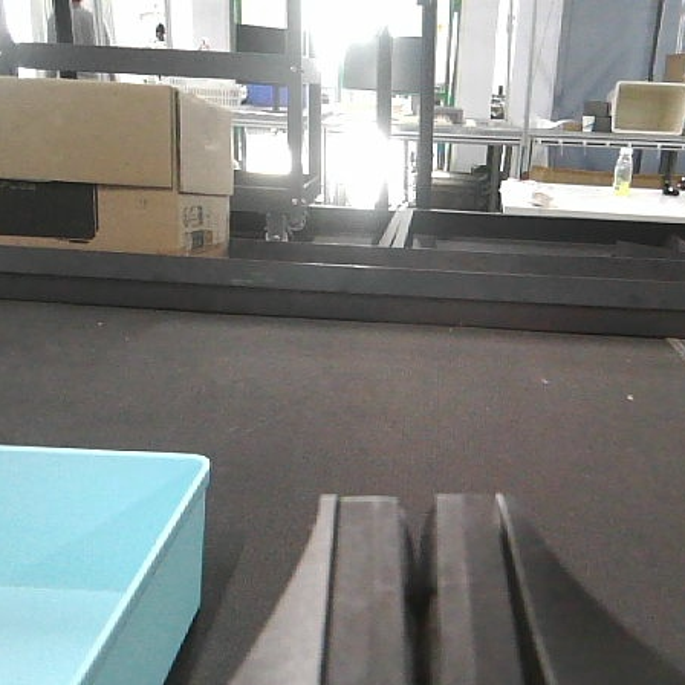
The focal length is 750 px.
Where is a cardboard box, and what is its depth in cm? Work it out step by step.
Pixel: (34, 161)
Edges: (70, 246), (81, 81)
Apparent size = √((81 - 70)² + (246 - 81)²) = 165 px
True size ≈ 21.3 cm
Distance = focal length × true size / apparent size = 750 × 21.3 / 165 = 96.8 cm
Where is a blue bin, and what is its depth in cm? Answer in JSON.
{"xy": [64, 551], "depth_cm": 49.9}
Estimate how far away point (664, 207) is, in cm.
235.7
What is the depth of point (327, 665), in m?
0.08
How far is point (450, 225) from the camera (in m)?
1.87
